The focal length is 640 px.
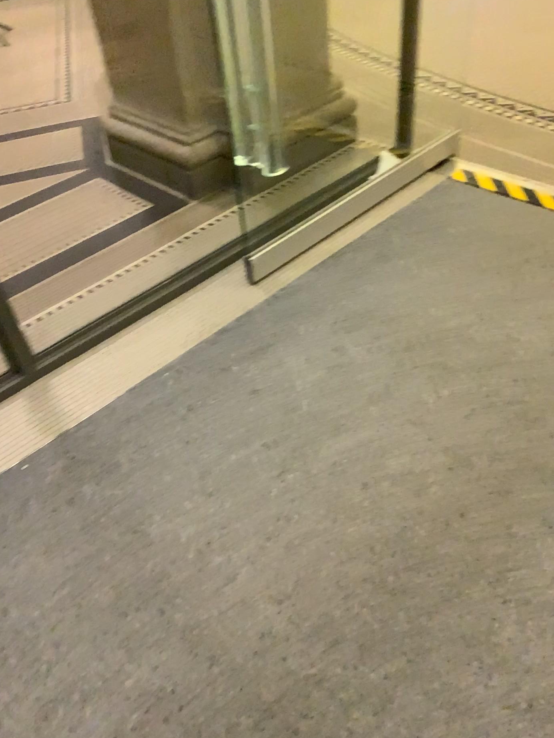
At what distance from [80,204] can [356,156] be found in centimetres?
132

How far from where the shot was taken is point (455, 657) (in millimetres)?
1300

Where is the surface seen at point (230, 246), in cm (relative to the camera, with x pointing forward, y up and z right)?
(256, 49, -19)

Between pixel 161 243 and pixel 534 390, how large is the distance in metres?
1.59

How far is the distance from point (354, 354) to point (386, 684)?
1.00 m

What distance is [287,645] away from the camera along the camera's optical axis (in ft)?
4.43

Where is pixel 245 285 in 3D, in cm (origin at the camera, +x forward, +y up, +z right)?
(234, 31, -12)

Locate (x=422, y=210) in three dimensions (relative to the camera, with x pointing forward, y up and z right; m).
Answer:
(2.64, 0.66, 0.61)

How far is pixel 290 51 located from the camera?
4317 mm

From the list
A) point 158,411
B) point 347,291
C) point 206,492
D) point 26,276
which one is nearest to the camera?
point 206,492

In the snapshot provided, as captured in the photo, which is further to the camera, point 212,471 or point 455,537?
point 212,471

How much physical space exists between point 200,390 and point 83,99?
2.92m

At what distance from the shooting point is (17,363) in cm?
206

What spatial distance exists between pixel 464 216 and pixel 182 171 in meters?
1.23

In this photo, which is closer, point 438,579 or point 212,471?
point 438,579

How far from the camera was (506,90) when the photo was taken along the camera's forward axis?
354 centimetres

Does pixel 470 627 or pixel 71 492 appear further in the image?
pixel 71 492

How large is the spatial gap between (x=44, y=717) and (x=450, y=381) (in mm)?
1329

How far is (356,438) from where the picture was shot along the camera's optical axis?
5.76 ft

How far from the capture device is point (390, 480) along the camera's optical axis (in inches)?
64.6

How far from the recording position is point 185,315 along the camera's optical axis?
7.36ft

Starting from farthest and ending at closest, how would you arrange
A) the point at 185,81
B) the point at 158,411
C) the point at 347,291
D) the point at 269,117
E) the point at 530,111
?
the point at 530,111 > the point at 269,117 > the point at 185,81 > the point at 347,291 > the point at 158,411

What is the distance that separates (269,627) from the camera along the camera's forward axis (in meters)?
1.38
